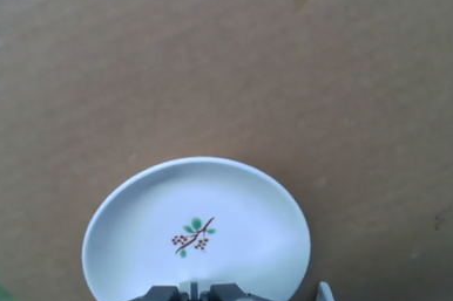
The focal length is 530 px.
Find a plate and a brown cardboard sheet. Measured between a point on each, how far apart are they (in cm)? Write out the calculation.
Plate: at (198, 223), depth ≈ 22.9 cm
Brown cardboard sheet: at (48, 63), depth ≈ 21.2 cm
Gap in the image plane ≈ 8.9 cm
Depth gap = 22.9 − 21.2 = 1.7 cm
Total distance = √(gap in the image plane² + depth gap²) = √(8.9² + 1.7²) = 9.1 cm
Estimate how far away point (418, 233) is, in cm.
26.7
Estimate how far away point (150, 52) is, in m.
0.212
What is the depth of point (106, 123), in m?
0.226
